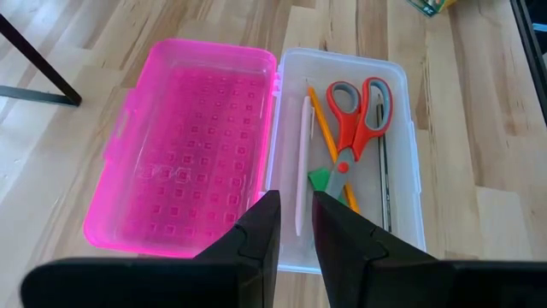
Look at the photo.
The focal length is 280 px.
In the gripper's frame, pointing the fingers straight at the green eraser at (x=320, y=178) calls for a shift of 0.033 m right and 0.055 m down.
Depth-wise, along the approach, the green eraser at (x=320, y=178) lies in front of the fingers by 0.148 m.
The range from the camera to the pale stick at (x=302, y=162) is 0.276 m.
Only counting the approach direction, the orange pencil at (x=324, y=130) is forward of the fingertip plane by 0.182 m.
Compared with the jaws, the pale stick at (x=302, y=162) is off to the right.
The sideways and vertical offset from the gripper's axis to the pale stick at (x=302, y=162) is 0.016 m right and 0.044 m down.
